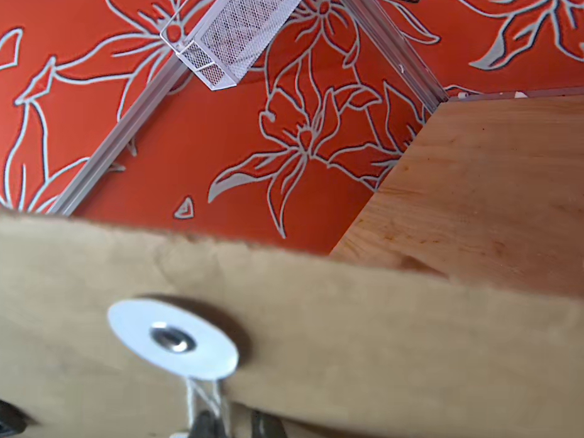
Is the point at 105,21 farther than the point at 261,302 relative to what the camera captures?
Yes

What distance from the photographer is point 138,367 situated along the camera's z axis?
0.096 metres

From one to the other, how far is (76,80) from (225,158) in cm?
27.7

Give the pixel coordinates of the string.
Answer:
[192, 401]

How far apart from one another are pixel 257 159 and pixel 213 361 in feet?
2.334

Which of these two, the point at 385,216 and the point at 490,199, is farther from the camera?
the point at 385,216

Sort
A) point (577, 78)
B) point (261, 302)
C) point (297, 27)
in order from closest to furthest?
point (261, 302), point (577, 78), point (297, 27)

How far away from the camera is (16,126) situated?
59.3 cm

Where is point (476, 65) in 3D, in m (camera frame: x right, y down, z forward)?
(0.309, -0.248, 0.761)

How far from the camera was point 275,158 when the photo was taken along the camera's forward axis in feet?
2.596

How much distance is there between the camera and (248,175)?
77.5cm

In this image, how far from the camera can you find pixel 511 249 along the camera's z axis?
0.560 metres

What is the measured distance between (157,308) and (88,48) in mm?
677

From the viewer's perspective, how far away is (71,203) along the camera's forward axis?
24.98 inches

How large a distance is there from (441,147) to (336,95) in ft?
0.682

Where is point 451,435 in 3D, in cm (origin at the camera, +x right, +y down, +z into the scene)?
(2.9, 3.7, 8.6)

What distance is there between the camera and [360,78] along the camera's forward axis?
0.837 m

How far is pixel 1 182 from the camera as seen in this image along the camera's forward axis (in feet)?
1.966
